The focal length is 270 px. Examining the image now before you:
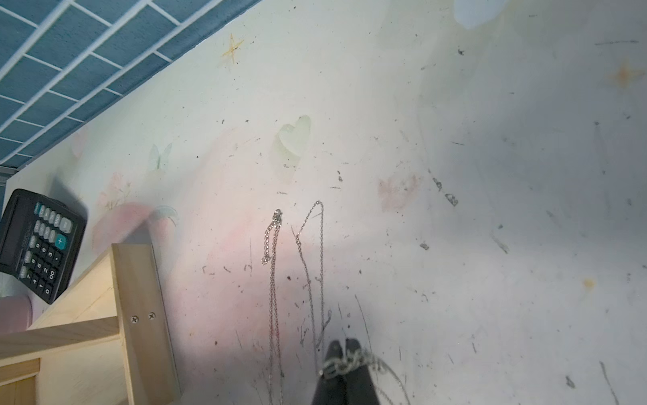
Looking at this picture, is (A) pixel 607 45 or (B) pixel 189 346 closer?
(A) pixel 607 45

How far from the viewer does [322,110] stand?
226 millimetres

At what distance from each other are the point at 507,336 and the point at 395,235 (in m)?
0.08

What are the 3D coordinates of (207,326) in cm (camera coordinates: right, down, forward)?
(-10.7, 10.7, 25.9)

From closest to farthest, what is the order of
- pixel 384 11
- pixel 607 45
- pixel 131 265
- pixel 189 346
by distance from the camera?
pixel 607 45, pixel 384 11, pixel 189 346, pixel 131 265

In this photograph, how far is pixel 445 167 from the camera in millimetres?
172

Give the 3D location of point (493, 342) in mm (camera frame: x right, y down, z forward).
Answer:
(95, 73, 148)

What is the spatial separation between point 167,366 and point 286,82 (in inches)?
10.79

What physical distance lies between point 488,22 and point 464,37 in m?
0.01

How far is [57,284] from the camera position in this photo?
0.39 meters

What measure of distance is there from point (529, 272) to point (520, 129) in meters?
0.08

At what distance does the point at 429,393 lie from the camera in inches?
6.33

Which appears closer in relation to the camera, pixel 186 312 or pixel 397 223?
pixel 397 223

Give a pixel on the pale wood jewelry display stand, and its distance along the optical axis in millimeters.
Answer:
(87, 343), 241 millimeters

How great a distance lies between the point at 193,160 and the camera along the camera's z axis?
30.2cm

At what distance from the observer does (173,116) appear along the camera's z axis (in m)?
0.33

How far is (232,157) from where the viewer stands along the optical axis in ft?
0.89

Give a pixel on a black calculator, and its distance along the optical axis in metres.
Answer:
(39, 239), 0.413 metres

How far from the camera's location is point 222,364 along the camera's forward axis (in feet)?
0.80
